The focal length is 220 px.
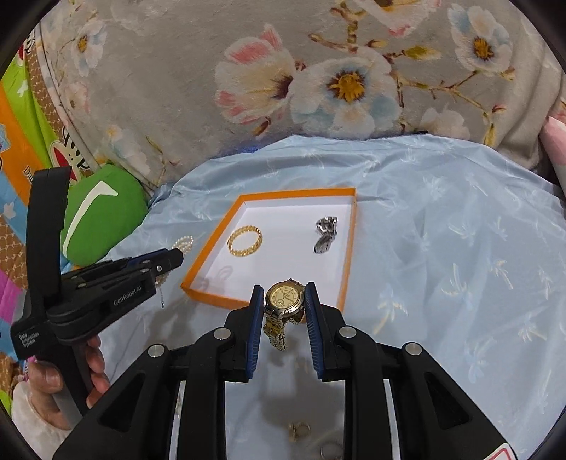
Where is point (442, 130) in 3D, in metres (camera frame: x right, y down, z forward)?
(0.340, -0.232, 0.339)

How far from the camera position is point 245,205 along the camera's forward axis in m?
0.41

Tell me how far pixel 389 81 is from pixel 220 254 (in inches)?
16.95

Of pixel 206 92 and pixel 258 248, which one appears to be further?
pixel 206 92

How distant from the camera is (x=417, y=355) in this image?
0.06m

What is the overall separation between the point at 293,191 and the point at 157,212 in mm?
359

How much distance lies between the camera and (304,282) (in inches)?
10.26

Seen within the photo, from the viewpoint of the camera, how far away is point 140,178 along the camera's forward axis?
55.5cm

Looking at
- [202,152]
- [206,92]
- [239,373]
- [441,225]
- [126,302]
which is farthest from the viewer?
[202,152]

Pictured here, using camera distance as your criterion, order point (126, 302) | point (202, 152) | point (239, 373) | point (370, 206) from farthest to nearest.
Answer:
point (202, 152) → point (370, 206) → point (126, 302) → point (239, 373)

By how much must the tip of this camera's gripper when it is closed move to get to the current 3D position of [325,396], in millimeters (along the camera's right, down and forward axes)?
(36, 106, 28)

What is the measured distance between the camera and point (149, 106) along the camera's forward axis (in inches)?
14.54

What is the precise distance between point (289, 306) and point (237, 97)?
0.41 metres

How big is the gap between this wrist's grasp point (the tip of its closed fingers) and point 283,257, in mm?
170

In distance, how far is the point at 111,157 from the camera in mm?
506

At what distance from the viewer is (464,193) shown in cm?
25.0

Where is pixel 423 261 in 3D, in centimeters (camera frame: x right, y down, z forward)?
(16.4, 2.8, 22.0)

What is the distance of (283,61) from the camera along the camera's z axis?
0.30m

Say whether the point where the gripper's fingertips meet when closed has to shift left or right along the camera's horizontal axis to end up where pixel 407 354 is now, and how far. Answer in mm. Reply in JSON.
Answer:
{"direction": "right", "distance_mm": 43}

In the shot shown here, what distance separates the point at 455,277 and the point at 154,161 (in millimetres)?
688

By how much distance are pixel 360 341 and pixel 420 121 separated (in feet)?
1.54

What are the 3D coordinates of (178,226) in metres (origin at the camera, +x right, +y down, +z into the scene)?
(-0.229, -0.024, 0.435)

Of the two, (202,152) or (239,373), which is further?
(202,152)

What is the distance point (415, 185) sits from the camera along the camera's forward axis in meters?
0.29

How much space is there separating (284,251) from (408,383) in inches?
10.19

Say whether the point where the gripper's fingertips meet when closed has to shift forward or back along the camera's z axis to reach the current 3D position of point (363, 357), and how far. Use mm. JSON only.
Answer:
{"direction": "back", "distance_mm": 66}
